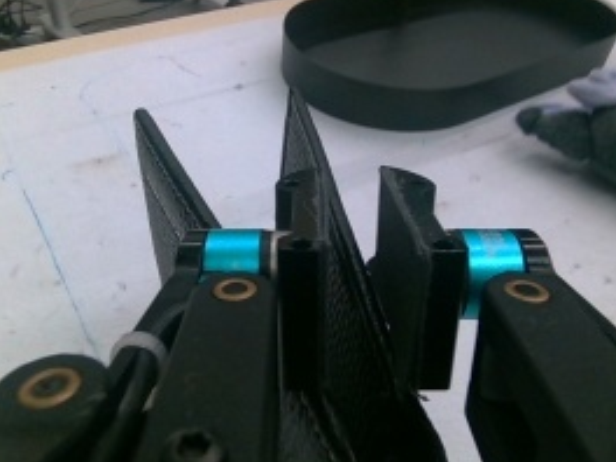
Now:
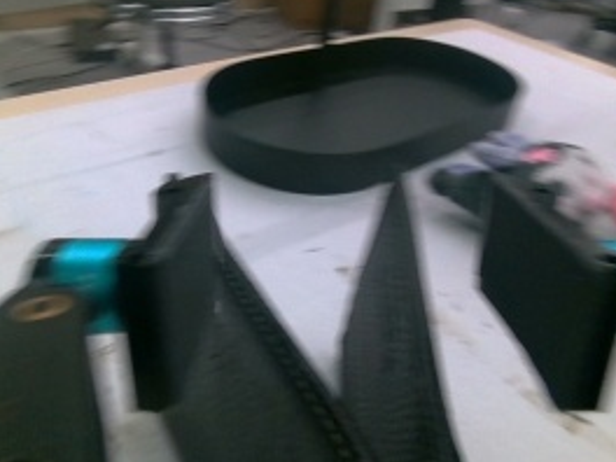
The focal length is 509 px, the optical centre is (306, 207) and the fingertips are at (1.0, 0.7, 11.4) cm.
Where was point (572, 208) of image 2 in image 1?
out of view
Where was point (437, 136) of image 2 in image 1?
[530, 72]
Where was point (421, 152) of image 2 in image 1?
[513, 89]
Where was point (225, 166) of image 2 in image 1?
[309, 101]
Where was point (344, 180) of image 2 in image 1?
[431, 117]
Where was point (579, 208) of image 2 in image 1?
out of view
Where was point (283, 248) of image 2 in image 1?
[370, 182]
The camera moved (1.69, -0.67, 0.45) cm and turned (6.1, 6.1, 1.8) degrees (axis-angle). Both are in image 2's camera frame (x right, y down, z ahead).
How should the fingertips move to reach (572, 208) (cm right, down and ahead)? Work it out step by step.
Same point in image 1: out of view, so can't triangulate
Estimated depth: about 26.4 cm
Right of the camera: about 14.0 cm
Down from the camera: about 0.0 cm
Offset = (right, down, depth) - fingertips = (14.0, 0.0, 26.4) - (1.0, 0.7, 11.4) = (13.0, -0.7, 15.0) cm
Would the fingertips close on that exact spot? no
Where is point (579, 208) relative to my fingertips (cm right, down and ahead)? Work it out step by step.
Same point in image 1: out of view, so can't triangulate
Estimated depth: about 26.3 cm
Right of the camera: about 14.3 cm
Down from the camera: about 0.0 cm
Offset = (right, down, depth) - fingertips = (14.3, 0.0, 26.3) - (1.0, 0.7, 11.4) = (13.3, -0.7, 14.9) cm
Would the fingertips close on that exact spot? no
